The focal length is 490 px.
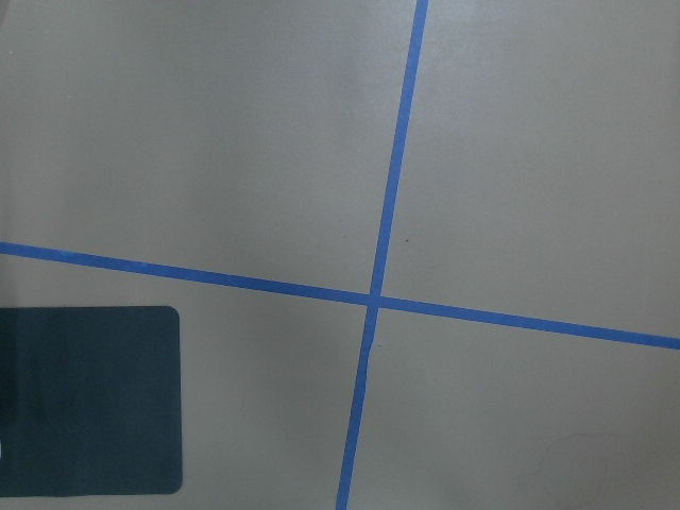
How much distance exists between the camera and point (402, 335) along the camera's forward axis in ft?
1.424

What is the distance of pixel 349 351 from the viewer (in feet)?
1.419

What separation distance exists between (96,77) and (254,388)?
29.9 cm

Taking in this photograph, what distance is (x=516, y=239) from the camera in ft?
1.429

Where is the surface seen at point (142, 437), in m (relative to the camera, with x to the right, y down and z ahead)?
(-0.172, 0.161, 0.427)

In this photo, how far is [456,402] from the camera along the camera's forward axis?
0.439 meters

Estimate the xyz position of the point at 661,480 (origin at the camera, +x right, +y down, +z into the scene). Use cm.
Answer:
(29.7, 21.1, 45.0)

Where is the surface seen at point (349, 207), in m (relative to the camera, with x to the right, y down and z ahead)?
(0.008, -0.040, 0.428)

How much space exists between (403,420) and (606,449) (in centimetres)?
19.0

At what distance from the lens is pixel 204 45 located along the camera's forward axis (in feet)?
1.368

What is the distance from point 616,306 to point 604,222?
0.077 metres

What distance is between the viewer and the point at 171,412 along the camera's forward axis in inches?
16.83

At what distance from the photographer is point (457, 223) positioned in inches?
17.04

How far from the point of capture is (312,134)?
42.4 cm

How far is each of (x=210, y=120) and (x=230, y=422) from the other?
26.3cm

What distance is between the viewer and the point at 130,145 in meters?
0.418

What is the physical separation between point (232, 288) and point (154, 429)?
14.1 cm

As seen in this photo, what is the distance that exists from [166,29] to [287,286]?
242mm
